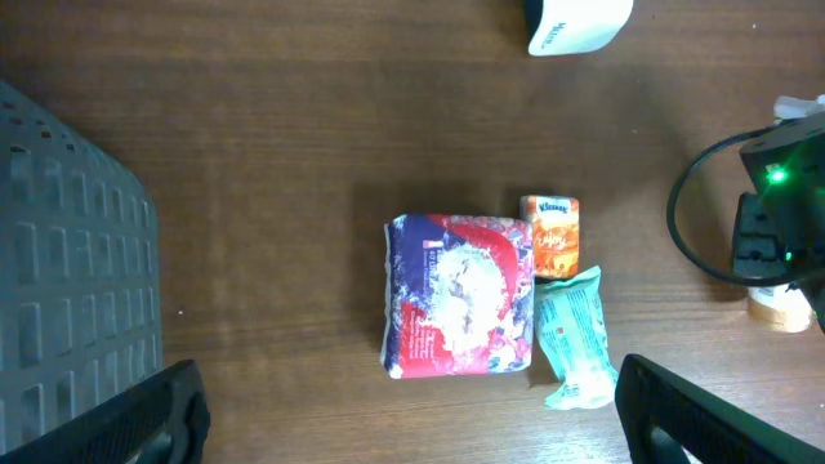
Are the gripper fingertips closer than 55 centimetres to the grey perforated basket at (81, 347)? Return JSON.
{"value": true}
